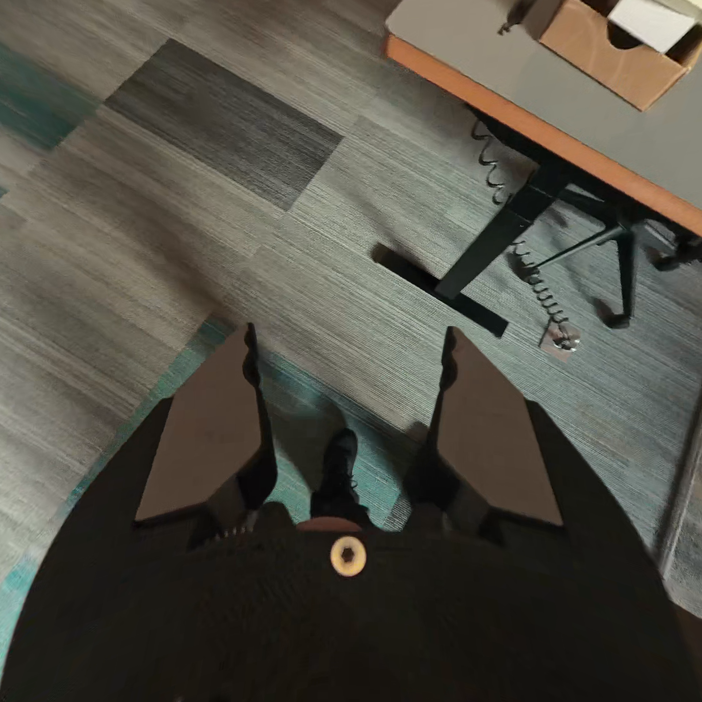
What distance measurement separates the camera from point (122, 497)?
0.204ft

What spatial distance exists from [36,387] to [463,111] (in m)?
2.064

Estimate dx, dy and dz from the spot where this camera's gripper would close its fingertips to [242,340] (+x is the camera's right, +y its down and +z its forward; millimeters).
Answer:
(-42, 11, -38)

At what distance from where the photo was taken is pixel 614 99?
1.535 ft

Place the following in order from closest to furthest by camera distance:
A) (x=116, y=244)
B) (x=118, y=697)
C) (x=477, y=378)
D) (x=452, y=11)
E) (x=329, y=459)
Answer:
1. (x=118, y=697)
2. (x=477, y=378)
3. (x=452, y=11)
4. (x=329, y=459)
5. (x=116, y=244)

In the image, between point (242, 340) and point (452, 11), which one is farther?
point (452, 11)

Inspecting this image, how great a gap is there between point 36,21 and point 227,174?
113.3cm

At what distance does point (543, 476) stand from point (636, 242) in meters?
1.471

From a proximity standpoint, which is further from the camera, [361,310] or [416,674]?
[361,310]

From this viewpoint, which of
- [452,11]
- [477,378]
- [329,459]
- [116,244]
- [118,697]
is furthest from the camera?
[116,244]

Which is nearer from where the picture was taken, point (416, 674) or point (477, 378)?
point (416, 674)

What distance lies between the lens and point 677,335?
1223 millimetres

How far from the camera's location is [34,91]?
1.227 metres

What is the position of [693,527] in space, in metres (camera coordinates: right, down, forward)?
(1.233, 0.635, 1.059)

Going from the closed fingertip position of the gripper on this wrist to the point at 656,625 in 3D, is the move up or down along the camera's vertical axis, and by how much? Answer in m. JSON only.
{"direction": "down", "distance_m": 0.057}

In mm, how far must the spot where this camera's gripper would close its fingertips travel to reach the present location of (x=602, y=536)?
119

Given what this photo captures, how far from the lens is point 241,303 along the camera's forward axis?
111.4cm

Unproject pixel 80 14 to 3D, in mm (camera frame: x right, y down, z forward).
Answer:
(-1216, -1515, 1324)

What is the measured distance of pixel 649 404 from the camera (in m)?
1.151

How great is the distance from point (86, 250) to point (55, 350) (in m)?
0.387

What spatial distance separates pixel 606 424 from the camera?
1.122 m

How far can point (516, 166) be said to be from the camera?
1.345m

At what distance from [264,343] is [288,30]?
1.530m

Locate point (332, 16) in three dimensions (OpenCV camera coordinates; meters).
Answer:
(-0.089, -1.641, 1.444)

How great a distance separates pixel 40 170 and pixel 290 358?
1.239 metres

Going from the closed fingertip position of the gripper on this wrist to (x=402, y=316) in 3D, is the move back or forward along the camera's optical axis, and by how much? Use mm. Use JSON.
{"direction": "forward", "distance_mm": 1001}

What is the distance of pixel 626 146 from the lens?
45.0 centimetres
